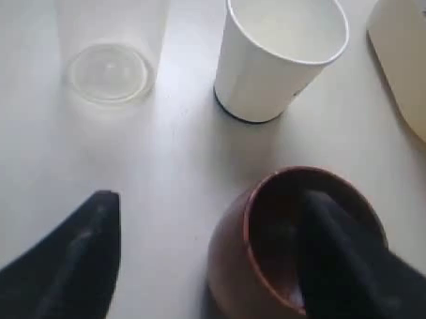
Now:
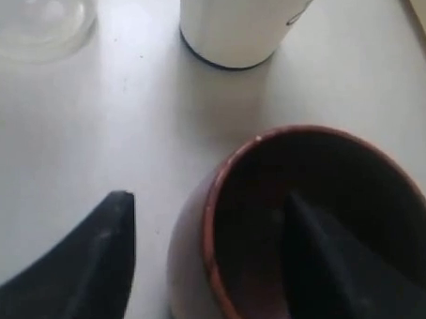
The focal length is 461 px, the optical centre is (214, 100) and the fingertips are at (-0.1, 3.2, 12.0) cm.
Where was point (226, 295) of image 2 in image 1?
[258, 266]
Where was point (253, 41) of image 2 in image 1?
[268, 105]
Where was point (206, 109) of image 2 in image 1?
[232, 152]
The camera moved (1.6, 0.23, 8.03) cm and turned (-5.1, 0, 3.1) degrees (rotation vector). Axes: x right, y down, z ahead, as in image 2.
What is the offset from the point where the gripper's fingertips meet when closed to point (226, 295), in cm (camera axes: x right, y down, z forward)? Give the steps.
In image 1: (258, 266)
Lens distortion: small
Without the rotation = (258, 266) rotated by (5.1, 0, -3.1) degrees = (264, 218)
Shift in y = 218 - 295 = -77 px
Pixels from centre = 218 - 100 = 118 px
Depth = (focal length * move down - pixels from centre * move ahead) / shift = (461 * 0.23 - 118 * 8.03) / (-77) = (106.03 - 947.54) / (-77) = -841.51 / (-77) = 10.9 cm
Right of the camera = (x - centre x) * depth / focal length = (226 - 214) * 10.9 / 461 = 0.3 cm
Down from the camera = (y - centre y) * depth / focal length = (295 - 100) * 10.9 / 461 = 4.6 cm
Offset = (right, down, depth) - fingertips = (0.3, 4.6, 10.9) - (-0.1, 3.2, 12.0) = (0.4, 1.4, -1.1) cm
Between the fingers? yes
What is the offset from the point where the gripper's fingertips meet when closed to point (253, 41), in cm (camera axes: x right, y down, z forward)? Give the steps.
In image 1: (268, 105)
Lens distortion: small
Without the rotation = (268, 105) rotated by (5.1, 0, -3.1) degrees = (267, 61)
Shift in y = 61 - 41 = 20 px
Pixels from centre = 61 - 100 = -39 px
Depth = (focal length * move down - pixels from centre * move ahead) / shift = (461 * 0.23 - (-39) * 8.03) / 20 = (106.03 - (-313.17)) / 20 = 419.2 / 20 = 21.0 cm
Right of the camera = (x - centre x) * depth / focal length = (253 - 214) * 21.0 / 461 = 1.8 cm
Down from the camera = (y - centre y) * depth / focal length = (41 - 100) * 21.0 / 461 = -2.7 cm
Offset = (right, down, depth) - fingertips = (1.8, -2.7, 21.0) - (-0.1, 3.2, 12.0) = (1.9, -5.9, 9.0) cm
Between the fingers? no
